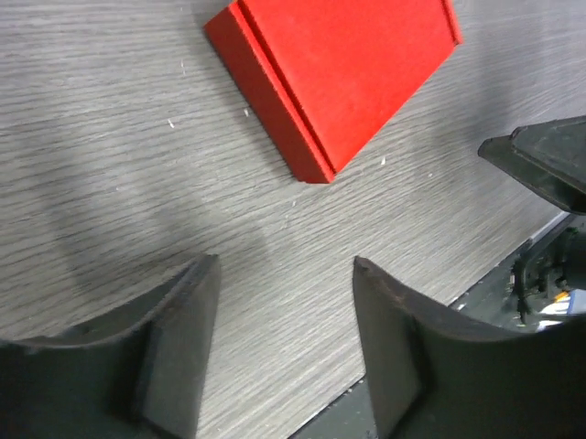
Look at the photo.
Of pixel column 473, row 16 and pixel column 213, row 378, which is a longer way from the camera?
pixel column 473, row 16
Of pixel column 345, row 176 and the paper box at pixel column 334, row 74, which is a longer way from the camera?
pixel column 345, row 176
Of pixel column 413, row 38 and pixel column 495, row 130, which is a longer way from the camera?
pixel column 495, row 130
